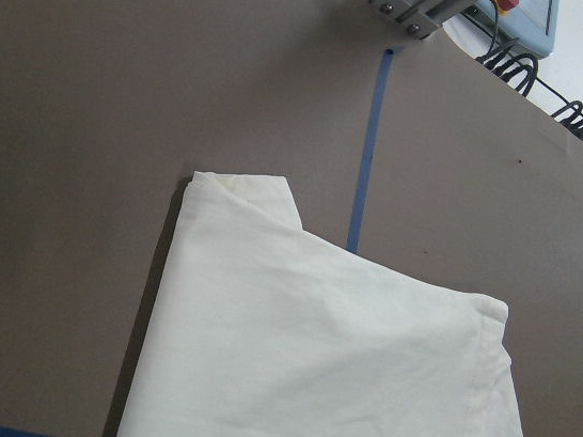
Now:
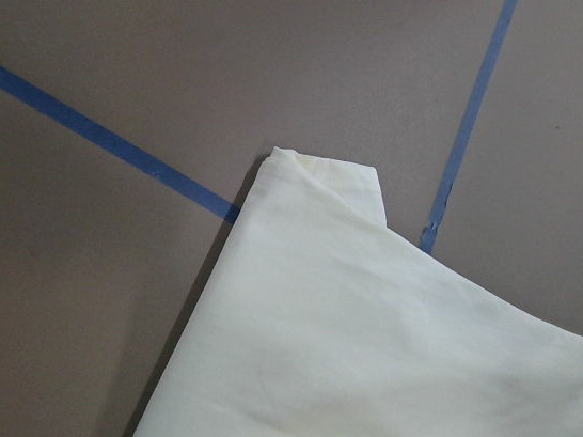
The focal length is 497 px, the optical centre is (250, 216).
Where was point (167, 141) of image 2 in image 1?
[44, 409]
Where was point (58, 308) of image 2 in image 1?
out of view
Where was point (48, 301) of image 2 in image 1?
out of view
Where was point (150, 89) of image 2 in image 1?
[15, 354]
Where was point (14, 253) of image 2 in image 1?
out of view
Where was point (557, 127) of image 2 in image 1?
[425, 252]
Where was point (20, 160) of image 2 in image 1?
out of view
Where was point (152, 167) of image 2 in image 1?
out of view
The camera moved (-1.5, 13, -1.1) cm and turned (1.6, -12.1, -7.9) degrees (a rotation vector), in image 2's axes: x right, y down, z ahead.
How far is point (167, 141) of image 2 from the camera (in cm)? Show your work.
Match in image 1: (44, 409)
Lens distortion: small
With the camera's turn undone = (44, 409) rotated by (-1.6, 12.1, 7.9) degrees = (133, 390)
Parallax in y = 390 - 141 = 249 px
Pixels from centre = 390 - 216 = 174 px
Depth = (focal length × move down - pixels from centre × move ahead) / parallax = (497 × 13 - 174 × (-1.1)) / 249 = (6461 - (-191.4)) / 249 = 6652.4 / 249 = 26.7 cm
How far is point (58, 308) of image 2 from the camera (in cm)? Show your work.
Match in image 1: out of view, so can't triangulate
Depth ≈ 23.5 cm
